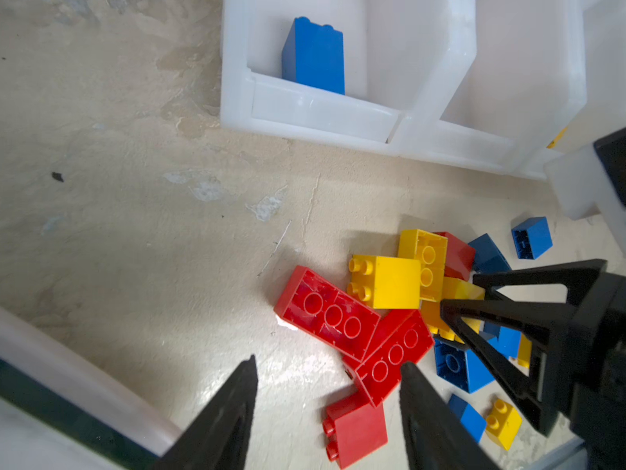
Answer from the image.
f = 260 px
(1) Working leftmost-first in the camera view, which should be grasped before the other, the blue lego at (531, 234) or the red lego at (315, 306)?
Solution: The red lego
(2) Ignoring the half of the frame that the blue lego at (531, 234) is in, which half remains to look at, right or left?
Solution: Left
